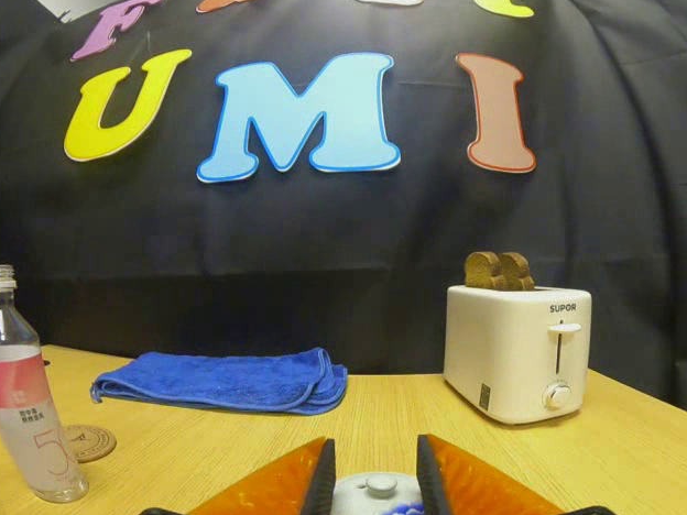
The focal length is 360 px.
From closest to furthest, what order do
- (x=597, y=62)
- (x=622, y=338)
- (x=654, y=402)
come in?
1. (x=654, y=402)
2. (x=622, y=338)
3. (x=597, y=62)

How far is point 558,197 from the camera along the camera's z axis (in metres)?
0.57

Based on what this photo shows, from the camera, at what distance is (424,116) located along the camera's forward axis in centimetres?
58.0

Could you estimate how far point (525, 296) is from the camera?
314mm

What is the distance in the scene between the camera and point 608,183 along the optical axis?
1.755ft

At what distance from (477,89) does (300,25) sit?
42.2 cm

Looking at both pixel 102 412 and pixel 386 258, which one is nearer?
pixel 102 412

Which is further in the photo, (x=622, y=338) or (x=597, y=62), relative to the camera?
(x=597, y=62)

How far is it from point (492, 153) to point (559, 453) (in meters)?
0.55

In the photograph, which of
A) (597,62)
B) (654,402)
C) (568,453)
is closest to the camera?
(568,453)

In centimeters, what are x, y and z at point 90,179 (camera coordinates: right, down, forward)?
(-51.8, -19.2, 56.8)

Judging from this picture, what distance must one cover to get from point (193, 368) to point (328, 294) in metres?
0.25

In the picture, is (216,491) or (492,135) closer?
(216,491)

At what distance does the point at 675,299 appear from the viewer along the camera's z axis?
0.41 meters

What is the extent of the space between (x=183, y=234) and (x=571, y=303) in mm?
575

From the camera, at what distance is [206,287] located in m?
0.55

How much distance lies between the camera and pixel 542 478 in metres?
0.20

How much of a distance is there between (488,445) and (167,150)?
707mm

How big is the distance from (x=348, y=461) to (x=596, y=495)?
21.9cm

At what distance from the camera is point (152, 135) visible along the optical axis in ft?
1.90

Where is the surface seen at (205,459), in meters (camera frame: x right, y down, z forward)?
(-0.135, 0.209, 0.260)

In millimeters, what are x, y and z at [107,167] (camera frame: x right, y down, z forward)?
(-476, -215, 571)

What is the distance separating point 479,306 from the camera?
0.37 m
